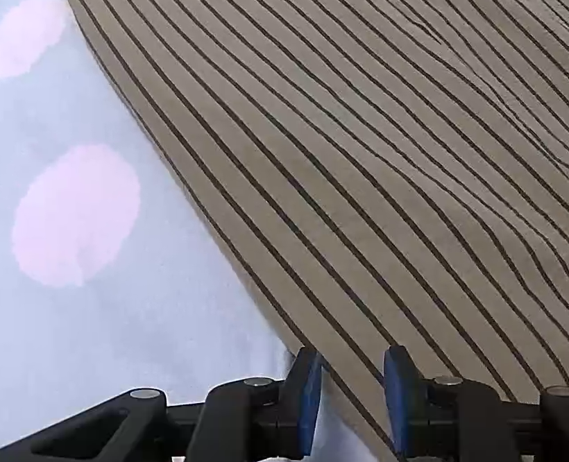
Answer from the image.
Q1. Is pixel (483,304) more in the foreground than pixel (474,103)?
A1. Yep.

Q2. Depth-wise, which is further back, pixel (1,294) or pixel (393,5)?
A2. pixel (393,5)

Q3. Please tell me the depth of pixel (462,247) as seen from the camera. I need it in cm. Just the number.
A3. 19.3

